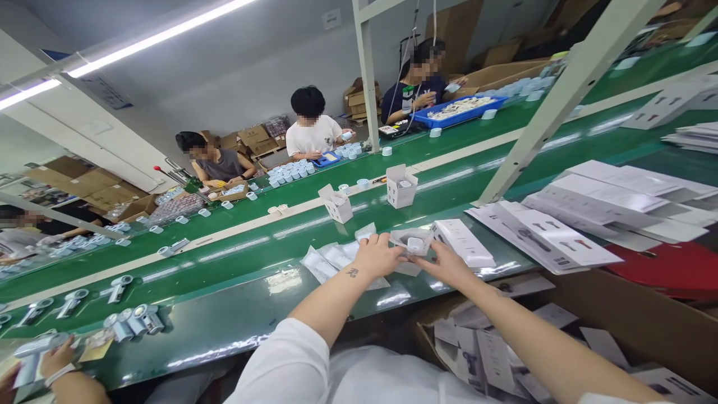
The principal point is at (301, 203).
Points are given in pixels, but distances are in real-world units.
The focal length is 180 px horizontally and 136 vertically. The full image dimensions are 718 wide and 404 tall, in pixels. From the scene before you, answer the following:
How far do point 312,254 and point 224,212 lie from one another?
90.0cm

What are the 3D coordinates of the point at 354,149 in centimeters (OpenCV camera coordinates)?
(36.2, -49.0, 121.2)

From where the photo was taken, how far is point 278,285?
0.661 metres

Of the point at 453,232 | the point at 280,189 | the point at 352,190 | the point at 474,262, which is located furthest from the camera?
the point at 280,189

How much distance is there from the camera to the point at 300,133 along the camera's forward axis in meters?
1.324

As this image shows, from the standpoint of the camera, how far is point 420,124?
1195 mm

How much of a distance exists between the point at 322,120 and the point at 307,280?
51.56 inches

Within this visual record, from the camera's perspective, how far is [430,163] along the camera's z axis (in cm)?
92.8

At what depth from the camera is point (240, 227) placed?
3.268 ft

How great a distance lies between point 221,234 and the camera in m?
1.011

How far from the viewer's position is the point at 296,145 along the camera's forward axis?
142.3cm

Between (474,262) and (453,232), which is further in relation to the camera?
(453,232)

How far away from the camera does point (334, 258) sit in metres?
0.629

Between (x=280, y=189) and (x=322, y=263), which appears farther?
(x=280, y=189)

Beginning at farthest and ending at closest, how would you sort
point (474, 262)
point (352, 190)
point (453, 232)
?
point (352, 190), point (453, 232), point (474, 262)

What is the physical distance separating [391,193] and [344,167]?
692mm

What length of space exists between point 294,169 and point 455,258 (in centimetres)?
107.4

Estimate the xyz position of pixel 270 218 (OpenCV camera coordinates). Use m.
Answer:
(-0.171, 0.113, 0.975)

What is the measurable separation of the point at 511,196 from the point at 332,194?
2.210ft

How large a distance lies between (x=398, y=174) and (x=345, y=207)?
266mm

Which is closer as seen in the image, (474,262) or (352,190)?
(474,262)

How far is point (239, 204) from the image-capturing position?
1.252 meters

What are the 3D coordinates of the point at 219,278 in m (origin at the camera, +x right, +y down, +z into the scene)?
(-0.377, 0.456, 0.811)
